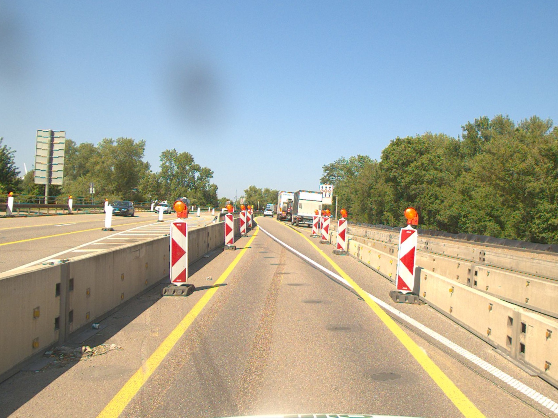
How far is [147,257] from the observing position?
32.3 feet

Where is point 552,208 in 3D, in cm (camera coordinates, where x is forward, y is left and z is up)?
(3439, -1697, 5)

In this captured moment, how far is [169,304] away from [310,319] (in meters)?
2.90

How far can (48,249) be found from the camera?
1732 centimetres

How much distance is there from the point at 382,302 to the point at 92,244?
1402 centimetres

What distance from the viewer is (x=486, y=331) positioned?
681 cm

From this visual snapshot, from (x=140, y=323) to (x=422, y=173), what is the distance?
5731cm

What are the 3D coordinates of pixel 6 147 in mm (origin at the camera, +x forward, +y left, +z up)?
(53716, 25578, 5528)

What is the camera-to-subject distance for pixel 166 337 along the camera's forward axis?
656cm

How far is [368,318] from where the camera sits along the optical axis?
769cm

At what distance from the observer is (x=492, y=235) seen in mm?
40069

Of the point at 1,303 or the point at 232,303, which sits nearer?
the point at 1,303

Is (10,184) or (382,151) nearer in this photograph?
(10,184)

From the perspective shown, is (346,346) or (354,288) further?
(354,288)

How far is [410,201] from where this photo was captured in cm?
6388

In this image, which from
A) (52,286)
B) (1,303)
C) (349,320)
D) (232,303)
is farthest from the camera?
(232,303)

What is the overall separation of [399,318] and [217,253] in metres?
11.1

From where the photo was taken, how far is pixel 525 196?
3780 cm

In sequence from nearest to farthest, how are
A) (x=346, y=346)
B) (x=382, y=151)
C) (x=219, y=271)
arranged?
(x=346, y=346), (x=219, y=271), (x=382, y=151)

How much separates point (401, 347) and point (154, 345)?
8.91 feet

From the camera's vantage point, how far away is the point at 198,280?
11572 mm

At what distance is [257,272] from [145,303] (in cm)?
432

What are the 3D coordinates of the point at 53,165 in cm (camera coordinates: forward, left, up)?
(5705, 2255, 416)
